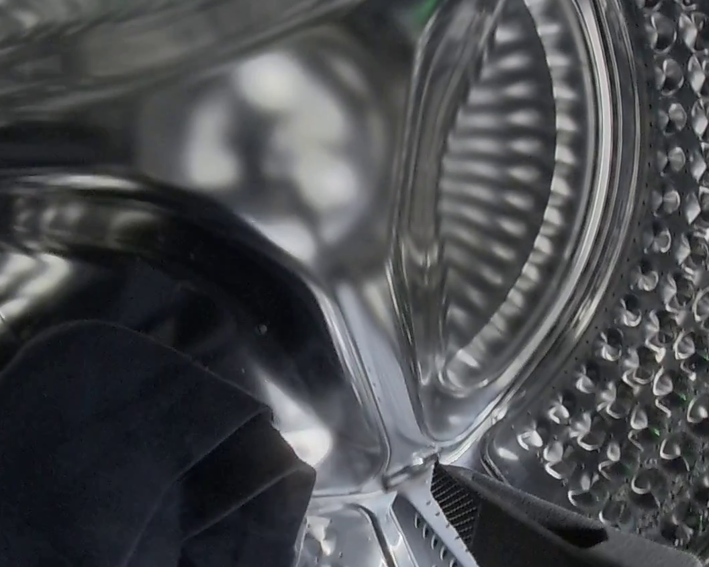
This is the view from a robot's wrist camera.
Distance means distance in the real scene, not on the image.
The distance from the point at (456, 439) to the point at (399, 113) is 22 centimeters.
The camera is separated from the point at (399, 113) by 15 centimeters.
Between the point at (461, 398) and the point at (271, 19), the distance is 25 centimeters.
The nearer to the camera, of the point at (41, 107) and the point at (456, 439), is the point at (41, 107).
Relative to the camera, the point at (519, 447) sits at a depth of 23 centimeters.
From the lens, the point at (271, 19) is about 11 centimeters away.
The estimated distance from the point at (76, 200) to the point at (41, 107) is 5 centimeters.
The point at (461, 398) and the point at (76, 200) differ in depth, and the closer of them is the point at (76, 200).
